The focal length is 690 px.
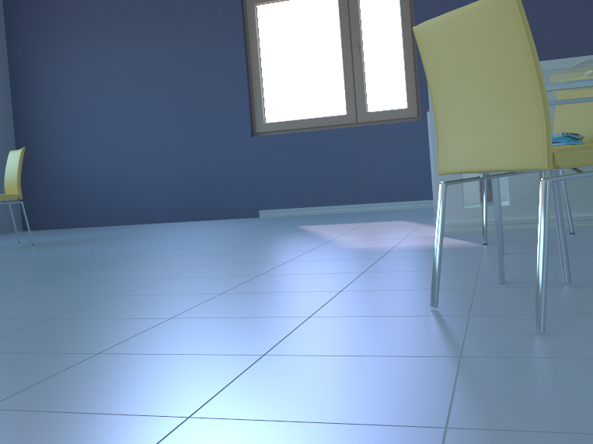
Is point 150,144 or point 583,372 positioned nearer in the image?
point 583,372

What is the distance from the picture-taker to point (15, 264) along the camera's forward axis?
360cm

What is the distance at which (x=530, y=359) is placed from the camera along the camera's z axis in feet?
4.12

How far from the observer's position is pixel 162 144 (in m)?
6.26

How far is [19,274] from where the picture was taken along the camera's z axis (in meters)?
3.13

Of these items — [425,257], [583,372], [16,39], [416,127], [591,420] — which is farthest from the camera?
[16,39]

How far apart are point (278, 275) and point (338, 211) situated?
336cm

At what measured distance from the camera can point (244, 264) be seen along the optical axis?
114 inches

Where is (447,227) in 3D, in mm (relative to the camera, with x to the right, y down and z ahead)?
(742, 24, 3422)

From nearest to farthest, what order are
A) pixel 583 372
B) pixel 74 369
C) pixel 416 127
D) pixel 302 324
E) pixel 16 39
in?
1. pixel 583 372
2. pixel 74 369
3. pixel 302 324
4. pixel 416 127
5. pixel 16 39

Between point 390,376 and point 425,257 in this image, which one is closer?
point 390,376

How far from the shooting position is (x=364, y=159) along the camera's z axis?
5.74 m

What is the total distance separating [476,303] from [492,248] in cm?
112

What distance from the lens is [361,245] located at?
128 inches

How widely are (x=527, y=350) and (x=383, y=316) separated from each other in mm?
443

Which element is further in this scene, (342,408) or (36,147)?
(36,147)

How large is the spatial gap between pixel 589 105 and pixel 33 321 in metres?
2.28

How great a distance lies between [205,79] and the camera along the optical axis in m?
6.08

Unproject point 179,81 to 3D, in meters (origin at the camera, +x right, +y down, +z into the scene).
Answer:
(-1.05, -1.27, 6.15)

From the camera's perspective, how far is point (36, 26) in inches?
257

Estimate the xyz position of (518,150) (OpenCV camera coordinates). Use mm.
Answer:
(467, -150, 1460)

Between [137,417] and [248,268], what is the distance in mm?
1656

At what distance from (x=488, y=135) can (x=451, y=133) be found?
0.13 meters
